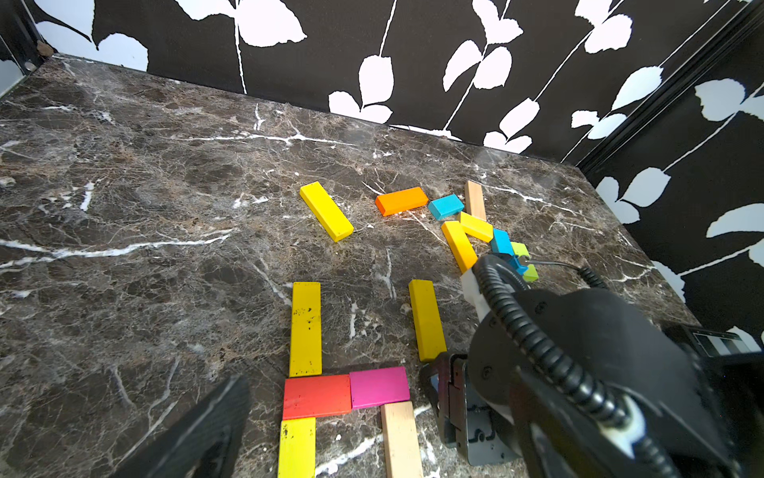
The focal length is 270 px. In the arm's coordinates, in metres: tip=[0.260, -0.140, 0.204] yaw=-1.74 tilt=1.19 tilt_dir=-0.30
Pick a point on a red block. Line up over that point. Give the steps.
Red block: at (314, 395)
Where the gripper would land: (309, 434)
Error right in the image ≈ 0.000 m
Error up in the image ≈ 0.026 m
Image right, in the arm's axes = (cos(yaw), sin(yaw)) = (cos(-1.74), sin(-1.74)) = (-0.168, -0.986)
Image up, in the arm's axes = (-sin(yaw), cos(yaw)) = (0.986, -0.168)
Move = error right × image right + error up × image up = 0.000 × (-0.168, -0.986) + 0.026 × (0.986, -0.168) = (0.026, -0.004) m
Target = tip + move = (0.260, -0.140) + (0.026, -0.004) = (0.286, -0.144) m
Length of the move = √(0.026² + (-0.004)²) = 0.026 m
Lined up before moving (within 0.02 m)? 0.026 ≥ 0.02, so no
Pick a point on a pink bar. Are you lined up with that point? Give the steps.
Pink bar: at (378, 387)
Where the gripper would land: (309, 434)
Error right in the image ≈ 0.060 m
Error up in the image ≈ 0.037 m
Image right, in the arm's axes = (cos(yaw), sin(yaw)) = (cos(-1.74), sin(-1.74)) = (-0.168, -0.986)
Image up, in the arm's axes = (-sin(yaw), cos(yaw)) = (0.986, -0.168)
Move = error right × image right + error up × image up = 0.060 × (-0.168, -0.986) + 0.037 × (0.986, -0.168) = (0.026, -0.065) m
Target = tip + move = (0.260, -0.140) + (0.026, -0.065) = (0.286, -0.205) m
Length of the move = √(0.026² + (-0.065)²) = 0.070 m
Lined up (within 0.02 m)? 0.070 ≥ 0.02, so no
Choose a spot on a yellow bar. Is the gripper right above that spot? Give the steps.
Yellow bar: at (306, 291)
Where the gripper would land: (309, 434)
Error right in the image ≈ -0.023 m
Error up in the image ≈ 0.120 m
Image right, in the arm's axes = (cos(yaw), sin(yaw)) = (cos(-1.74), sin(-1.74)) = (-0.168, -0.986)
Image up, in the arm's axes = (-sin(yaw), cos(yaw)) = (0.986, -0.168)
Move = error right × image right + error up × image up = -0.023 × (-0.168, -0.986) + 0.120 × (0.986, -0.168) = (0.122, 0.003) m
Target = tip + move = (0.260, -0.140) + (0.122, 0.003) = (0.382, -0.137) m
Length of the move = √(0.122² + 0.003²) = 0.122 m
Lined up (within 0.02 m)? 0.122 ≥ 0.02, so no
